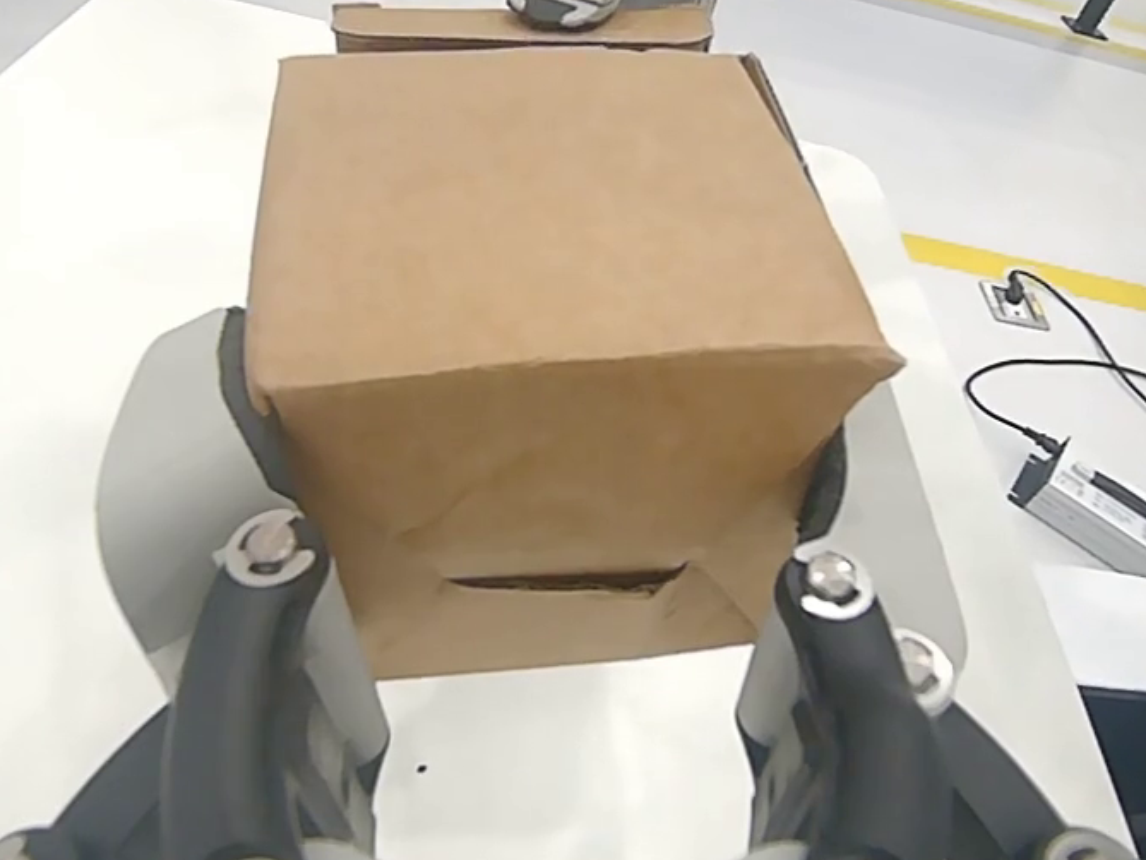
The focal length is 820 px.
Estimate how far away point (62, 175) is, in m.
0.432
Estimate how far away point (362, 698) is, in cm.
9.0
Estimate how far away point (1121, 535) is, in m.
1.164
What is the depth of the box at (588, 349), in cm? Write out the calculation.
Real span ≈ 7.4 cm
Edge pixels: (249, 374), (878, 329)
Apparent span = √((878 − 249)² + (374 − 329)²) = 631 px
Distance = focal length × real span ÷ apparent span = 820 × 7.4 ÷ 631 = 9.6 cm
